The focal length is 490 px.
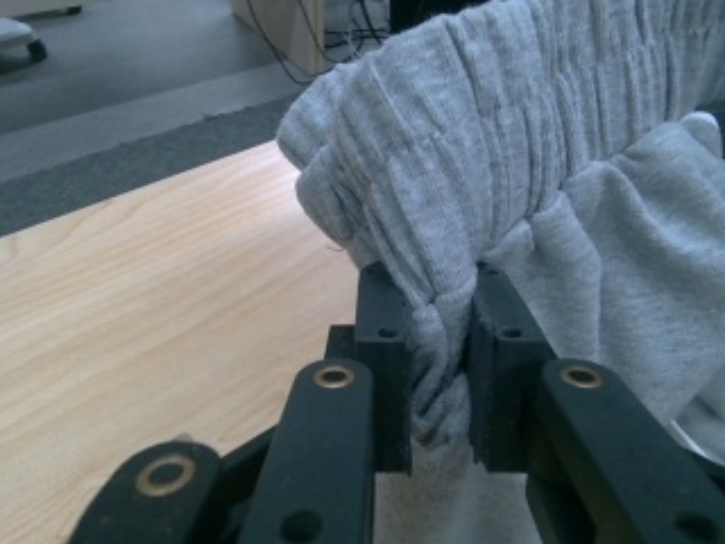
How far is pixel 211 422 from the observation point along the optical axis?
233 mm

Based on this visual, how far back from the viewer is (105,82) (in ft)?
4.916

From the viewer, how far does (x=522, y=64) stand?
0.101 meters

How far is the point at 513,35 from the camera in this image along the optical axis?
0.099m

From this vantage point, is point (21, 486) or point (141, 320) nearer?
point (21, 486)

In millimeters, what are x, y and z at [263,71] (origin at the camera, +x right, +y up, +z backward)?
(-317, 647, -1592)

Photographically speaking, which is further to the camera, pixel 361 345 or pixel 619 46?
pixel 619 46

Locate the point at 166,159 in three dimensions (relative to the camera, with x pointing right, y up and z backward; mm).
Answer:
(-503, 289, -1279)

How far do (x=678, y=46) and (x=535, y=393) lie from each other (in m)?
0.093

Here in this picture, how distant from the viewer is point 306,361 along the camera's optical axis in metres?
0.256

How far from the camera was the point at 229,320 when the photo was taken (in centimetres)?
27.1

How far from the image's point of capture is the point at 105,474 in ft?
0.708

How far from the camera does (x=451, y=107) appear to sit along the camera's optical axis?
96 millimetres

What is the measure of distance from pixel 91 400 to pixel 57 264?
0.318 feet

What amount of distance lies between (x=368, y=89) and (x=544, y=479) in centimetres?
7.5

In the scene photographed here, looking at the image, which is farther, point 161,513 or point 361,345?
point 361,345

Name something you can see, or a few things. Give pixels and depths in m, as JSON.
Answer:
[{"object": "grey fabric", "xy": [533, 148], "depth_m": 0.106}]

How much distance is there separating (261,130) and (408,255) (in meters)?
1.381
